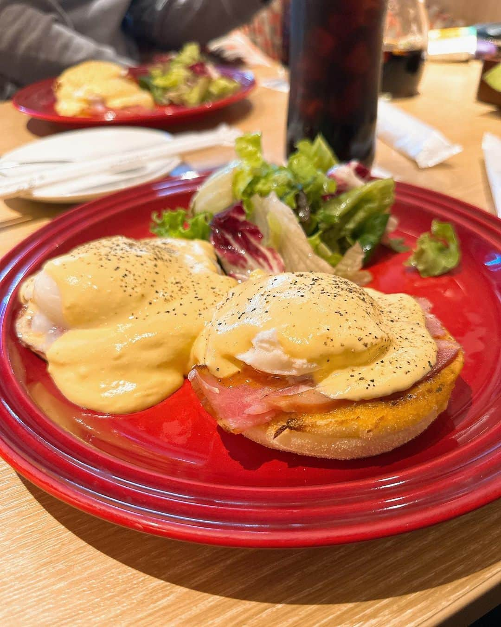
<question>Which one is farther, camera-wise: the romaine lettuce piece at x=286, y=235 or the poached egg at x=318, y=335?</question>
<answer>The romaine lettuce piece</answer>
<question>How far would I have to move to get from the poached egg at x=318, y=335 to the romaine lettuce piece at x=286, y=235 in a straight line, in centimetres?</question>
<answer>About 8.5 centimetres</answer>
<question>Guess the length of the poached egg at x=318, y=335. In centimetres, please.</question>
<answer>About 7.9 centimetres</answer>
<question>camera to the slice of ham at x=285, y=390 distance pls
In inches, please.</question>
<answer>About 9.7 inches</answer>
